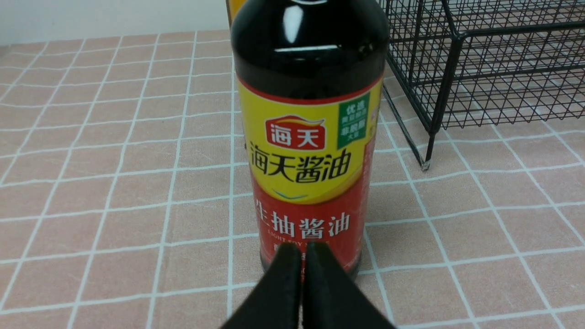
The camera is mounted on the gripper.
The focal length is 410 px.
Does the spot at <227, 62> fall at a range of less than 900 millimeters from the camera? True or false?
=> true
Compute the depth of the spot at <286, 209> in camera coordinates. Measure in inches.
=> Roughly 7.9 inches.
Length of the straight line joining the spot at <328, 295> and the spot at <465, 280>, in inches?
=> They're about 8.6 inches apart.
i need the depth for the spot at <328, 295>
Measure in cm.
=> Roughly 8.5 centimeters.
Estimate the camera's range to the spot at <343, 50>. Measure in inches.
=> Close to 5.8 inches.
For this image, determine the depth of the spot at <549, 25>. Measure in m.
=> Approximately 0.276 meters.
